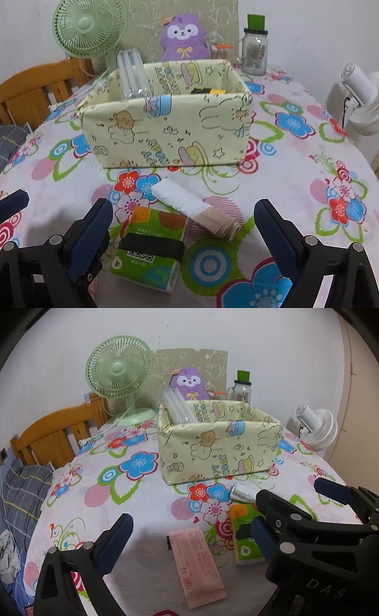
Along the viewing direction, how far away is the pale yellow fabric box at pixel [166, 129]? Roughly is fine.

20 centimetres

Depth reading at the purple plush toy at pixel [185, 38]? Roughly is fine.

46 centimetres

From this vantage point, how far off is the surface at [115, 232]? Roughly is fine.

17 centimetres

What's the camera's distance to the white-and-beige folded packet at pixel [193, 208]? Roughly is fine.

17 centimetres

For the surface at [99, 93] and the green tissue pack at pixel [151, 248], whose distance to the camera is larger?

the surface at [99, 93]

